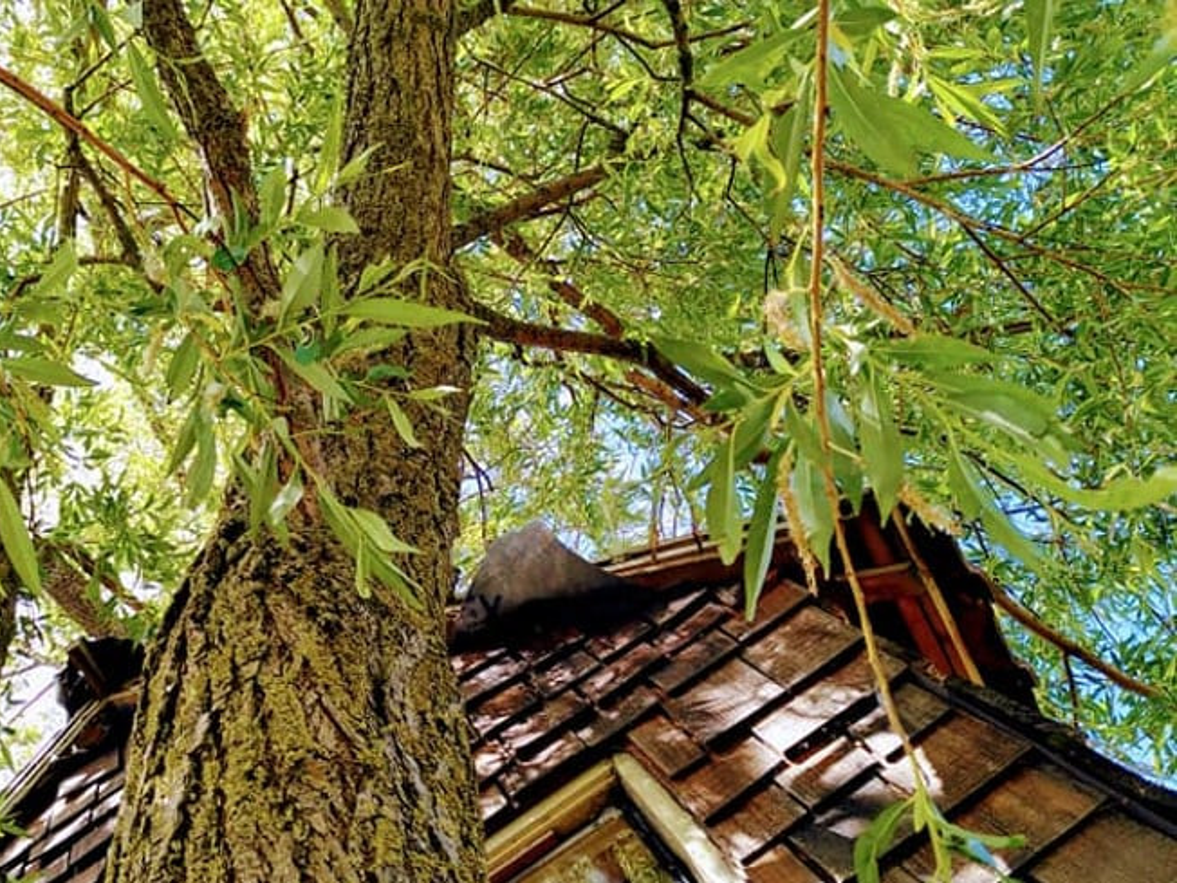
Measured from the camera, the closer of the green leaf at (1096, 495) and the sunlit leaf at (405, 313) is the green leaf.
